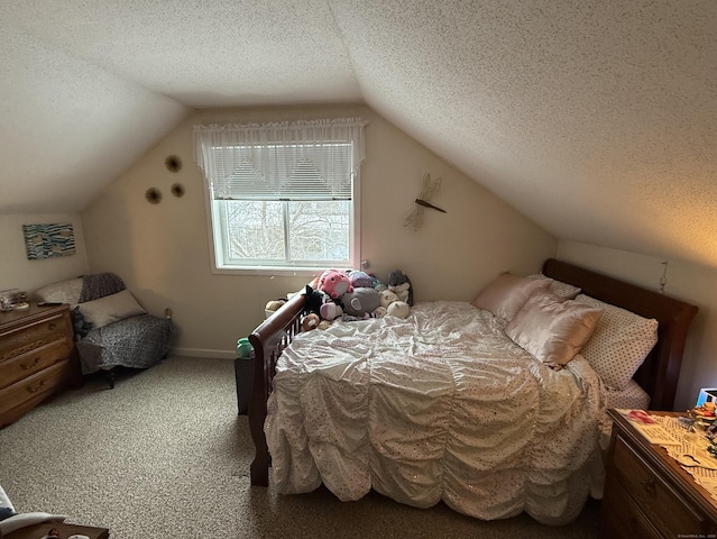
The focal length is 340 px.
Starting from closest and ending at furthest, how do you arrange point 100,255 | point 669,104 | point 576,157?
point 669,104 < point 576,157 < point 100,255

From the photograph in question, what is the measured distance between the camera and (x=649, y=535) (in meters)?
1.12

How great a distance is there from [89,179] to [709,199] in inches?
148

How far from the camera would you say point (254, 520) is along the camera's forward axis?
1.56 m

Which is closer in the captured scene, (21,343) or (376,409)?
(376,409)

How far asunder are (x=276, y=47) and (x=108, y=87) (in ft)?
3.90

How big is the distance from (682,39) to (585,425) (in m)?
1.46

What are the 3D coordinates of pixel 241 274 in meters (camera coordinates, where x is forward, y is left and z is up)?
(3.07, 1.06, -0.04)

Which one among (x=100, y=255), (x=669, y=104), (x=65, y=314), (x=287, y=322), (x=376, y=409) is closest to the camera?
(x=669, y=104)

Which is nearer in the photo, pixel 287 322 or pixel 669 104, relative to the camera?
pixel 669 104

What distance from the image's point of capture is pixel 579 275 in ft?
7.33

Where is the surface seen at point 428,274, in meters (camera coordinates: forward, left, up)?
(2.88, -0.59, -0.04)

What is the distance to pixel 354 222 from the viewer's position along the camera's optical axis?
9.40 feet

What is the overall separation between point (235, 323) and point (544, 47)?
3.03 meters

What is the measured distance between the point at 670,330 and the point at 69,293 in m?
3.93

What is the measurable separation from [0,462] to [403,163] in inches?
124

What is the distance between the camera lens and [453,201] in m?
2.75

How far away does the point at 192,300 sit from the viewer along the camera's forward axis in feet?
10.5

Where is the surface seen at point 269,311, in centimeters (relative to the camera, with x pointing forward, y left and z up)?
(274, 72, -34)

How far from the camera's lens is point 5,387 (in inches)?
84.6

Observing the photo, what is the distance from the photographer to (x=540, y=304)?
6.51ft

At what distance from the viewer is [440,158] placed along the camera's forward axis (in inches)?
106

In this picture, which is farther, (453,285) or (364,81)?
(453,285)
